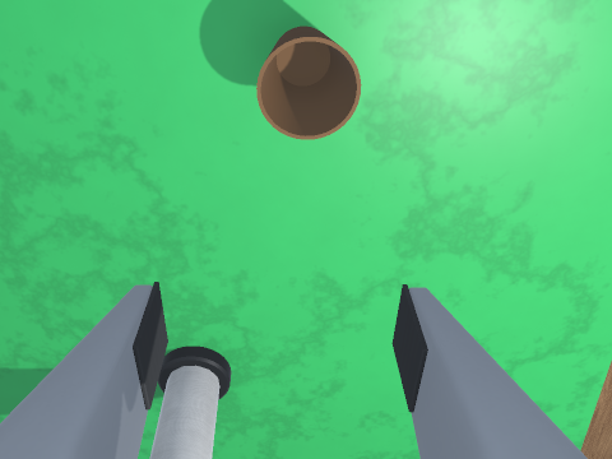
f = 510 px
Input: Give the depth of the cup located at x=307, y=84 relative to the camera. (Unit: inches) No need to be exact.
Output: 17 inches
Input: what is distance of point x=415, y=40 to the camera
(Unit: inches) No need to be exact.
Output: 17 inches
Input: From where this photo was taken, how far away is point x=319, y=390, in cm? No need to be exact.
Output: 67 centimeters
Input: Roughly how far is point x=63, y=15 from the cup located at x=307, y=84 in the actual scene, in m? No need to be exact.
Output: 0.21 meters
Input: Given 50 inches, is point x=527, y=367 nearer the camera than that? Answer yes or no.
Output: yes
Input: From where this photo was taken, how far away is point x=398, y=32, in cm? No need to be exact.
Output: 43 centimeters
